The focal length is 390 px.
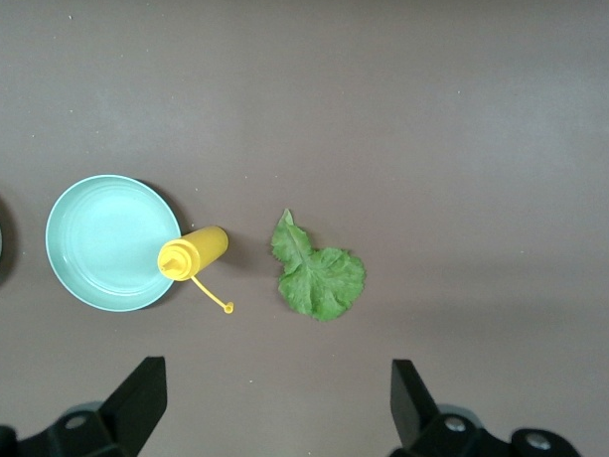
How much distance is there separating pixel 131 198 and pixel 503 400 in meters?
0.633

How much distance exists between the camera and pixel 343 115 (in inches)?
20.97

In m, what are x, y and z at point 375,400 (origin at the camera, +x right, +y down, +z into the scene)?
(0.109, 0.266, 0.590)

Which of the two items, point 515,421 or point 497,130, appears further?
point 515,421

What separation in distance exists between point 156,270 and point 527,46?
60.4cm

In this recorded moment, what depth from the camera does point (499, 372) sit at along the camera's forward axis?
57.4 cm

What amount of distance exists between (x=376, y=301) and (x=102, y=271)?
0.409 m

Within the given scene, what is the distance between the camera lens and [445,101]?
1.718ft

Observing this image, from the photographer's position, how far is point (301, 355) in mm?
586

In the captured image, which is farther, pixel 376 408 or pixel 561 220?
pixel 376 408

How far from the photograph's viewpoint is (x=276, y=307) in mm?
577

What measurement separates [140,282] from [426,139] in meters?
0.462

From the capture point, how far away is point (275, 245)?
0.555m

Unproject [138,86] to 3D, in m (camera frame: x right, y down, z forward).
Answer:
(-0.234, -0.199, 0.540)

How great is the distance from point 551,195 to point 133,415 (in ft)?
1.925

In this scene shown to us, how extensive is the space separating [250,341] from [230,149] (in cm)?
28.7

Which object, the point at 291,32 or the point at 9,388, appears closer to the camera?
the point at 291,32

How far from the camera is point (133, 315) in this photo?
0.588 m

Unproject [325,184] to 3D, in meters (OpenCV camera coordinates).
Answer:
(0.030, -0.063, 0.547)

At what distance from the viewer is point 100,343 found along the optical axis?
0.597 m

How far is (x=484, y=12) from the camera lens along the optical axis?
506 millimetres
